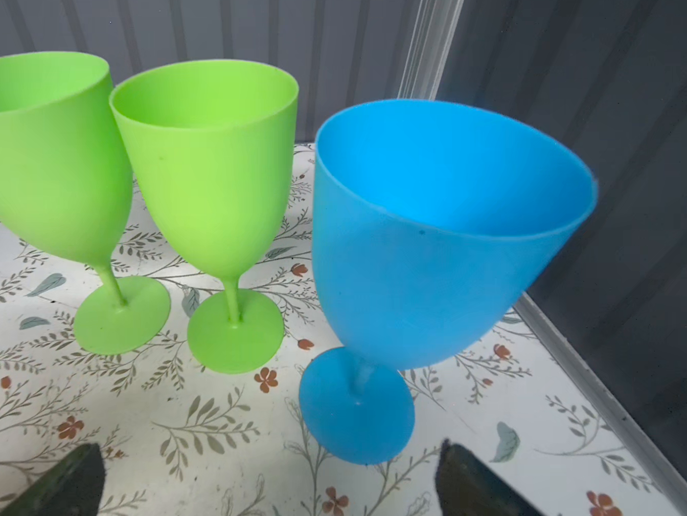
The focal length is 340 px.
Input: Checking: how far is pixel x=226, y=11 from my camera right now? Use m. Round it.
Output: Estimated at 0.39 m.
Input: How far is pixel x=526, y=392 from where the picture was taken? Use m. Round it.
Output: Roughly 0.26 m from the viewpoint.
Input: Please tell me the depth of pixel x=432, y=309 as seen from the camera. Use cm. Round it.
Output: The camera is 11 cm from pixel x=432, y=309.
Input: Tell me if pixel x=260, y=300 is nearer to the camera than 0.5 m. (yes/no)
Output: yes
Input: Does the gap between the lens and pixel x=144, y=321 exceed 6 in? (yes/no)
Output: yes
